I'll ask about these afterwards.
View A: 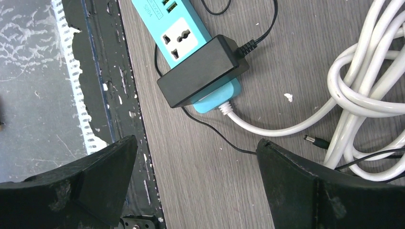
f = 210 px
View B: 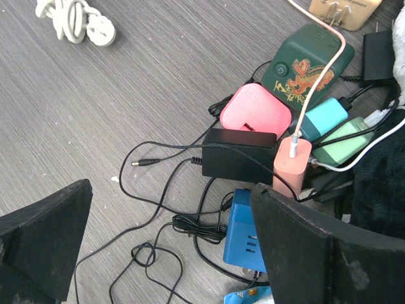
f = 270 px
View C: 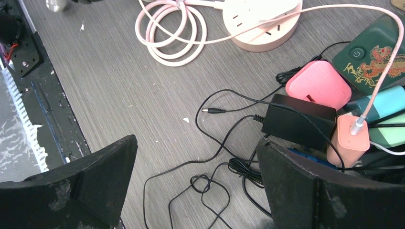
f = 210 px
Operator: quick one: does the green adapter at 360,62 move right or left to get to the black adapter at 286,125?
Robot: left
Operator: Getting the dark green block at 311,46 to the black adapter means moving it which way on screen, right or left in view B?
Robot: right
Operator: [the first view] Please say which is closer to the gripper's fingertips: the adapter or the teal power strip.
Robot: the adapter
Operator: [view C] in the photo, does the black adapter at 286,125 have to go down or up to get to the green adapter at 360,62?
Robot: up
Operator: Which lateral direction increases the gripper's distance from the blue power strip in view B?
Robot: left
